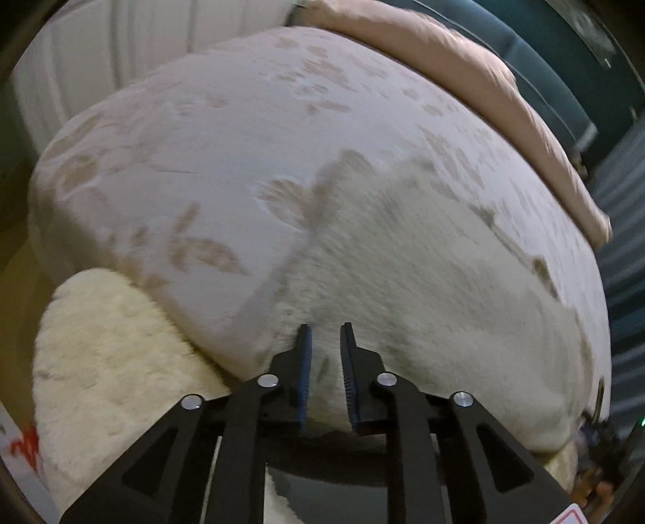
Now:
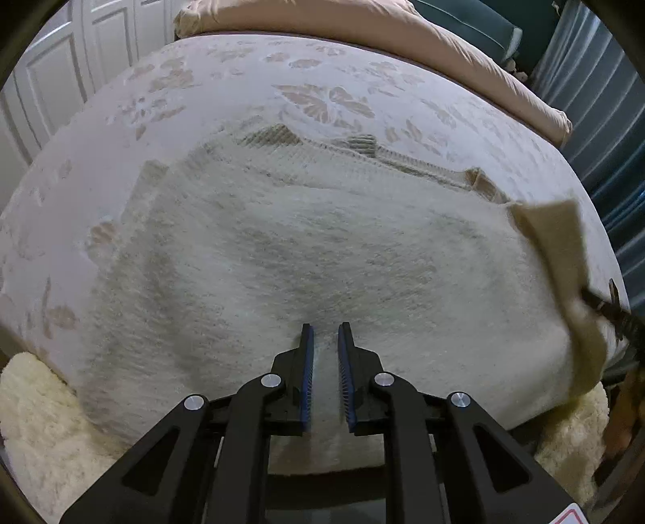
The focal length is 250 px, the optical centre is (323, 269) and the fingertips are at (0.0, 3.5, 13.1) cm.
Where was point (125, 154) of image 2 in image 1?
[301, 125]
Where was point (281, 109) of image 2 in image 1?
[428, 154]
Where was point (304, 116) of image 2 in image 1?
[444, 169]
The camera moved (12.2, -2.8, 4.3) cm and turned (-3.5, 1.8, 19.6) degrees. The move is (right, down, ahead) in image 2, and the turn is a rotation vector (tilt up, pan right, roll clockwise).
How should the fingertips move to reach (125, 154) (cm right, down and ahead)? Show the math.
In image 1: (301, 125)
Lens distortion: too large to triangulate
Depth by eye ≈ 17.6 cm
Right of the camera ≈ -20.4 cm
Down from the camera ≈ -11.9 cm
From the fingertips = (right, down, depth) - fingertips = (-20.4, -11.9, 17.6) - (0.0, 3.5, 13.1) = (-20.4, -15.4, 4.5) cm
Between the fingers? no
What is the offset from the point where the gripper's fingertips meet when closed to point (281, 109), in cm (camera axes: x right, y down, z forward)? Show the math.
In image 1: (428, 154)
Lens distortion: too large to triangulate
Depth by eye ≈ 25.3 cm
Right of the camera ≈ -5.1 cm
Down from the camera ≈ -19.4 cm
From the fingertips = (right, down, depth) - fingertips = (-5.1, -19.4, 25.3) - (0.0, 3.5, 13.1) = (-5.1, -22.9, 12.2) cm
Between the fingers? no
